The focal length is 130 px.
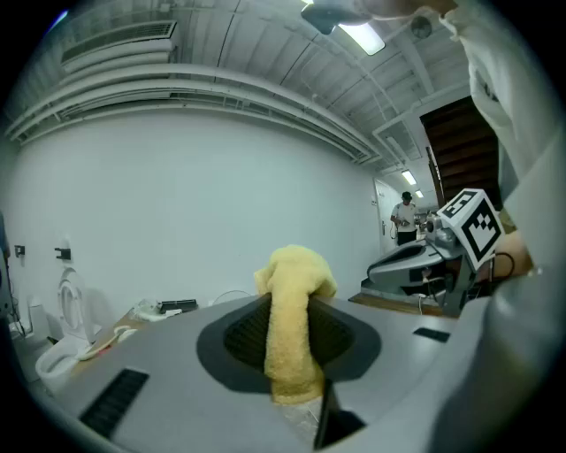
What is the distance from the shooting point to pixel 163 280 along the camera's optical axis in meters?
0.78

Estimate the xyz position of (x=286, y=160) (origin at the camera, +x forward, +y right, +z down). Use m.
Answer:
(1.473, 0.039, -0.790)

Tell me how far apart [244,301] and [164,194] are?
123.6 centimetres

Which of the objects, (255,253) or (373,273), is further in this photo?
(255,253)

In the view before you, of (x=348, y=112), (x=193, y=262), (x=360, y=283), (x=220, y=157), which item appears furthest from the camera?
(x=360, y=283)

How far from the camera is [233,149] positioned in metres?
1.16

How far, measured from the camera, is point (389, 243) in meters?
2.83

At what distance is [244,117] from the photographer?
124.4cm

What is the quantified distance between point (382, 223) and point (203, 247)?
3.41 m

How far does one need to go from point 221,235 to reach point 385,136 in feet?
9.17

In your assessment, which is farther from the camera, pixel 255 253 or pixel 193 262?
pixel 255 253

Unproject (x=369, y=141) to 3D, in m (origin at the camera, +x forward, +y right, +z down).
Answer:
(1.665, 1.343, -1.359)

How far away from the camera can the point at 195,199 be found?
3.176 ft

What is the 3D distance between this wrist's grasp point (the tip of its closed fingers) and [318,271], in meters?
0.03

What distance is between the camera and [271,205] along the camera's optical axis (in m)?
1.32

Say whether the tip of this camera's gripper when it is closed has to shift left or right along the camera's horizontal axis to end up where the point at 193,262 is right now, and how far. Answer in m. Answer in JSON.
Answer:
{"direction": "left", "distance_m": 0.723}

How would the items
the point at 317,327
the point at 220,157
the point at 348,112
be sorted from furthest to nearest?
1. the point at 348,112
2. the point at 220,157
3. the point at 317,327

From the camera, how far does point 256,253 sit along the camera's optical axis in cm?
119.1

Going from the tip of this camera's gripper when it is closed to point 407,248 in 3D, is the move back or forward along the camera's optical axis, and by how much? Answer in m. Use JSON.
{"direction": "forward", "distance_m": 0.057}

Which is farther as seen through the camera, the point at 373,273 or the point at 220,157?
the point at 220,157

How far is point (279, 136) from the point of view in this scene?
145.6cm

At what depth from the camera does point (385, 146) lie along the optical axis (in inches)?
69.38

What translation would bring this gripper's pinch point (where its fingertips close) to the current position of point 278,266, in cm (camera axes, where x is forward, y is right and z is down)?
(0.3, -1.3, -1.9)

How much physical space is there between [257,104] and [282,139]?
0.50 metres

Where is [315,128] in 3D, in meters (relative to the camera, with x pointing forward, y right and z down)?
(1.544, 0.429, -1.345)

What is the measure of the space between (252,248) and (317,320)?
1140 mm

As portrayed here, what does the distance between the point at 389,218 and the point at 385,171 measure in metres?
1.23
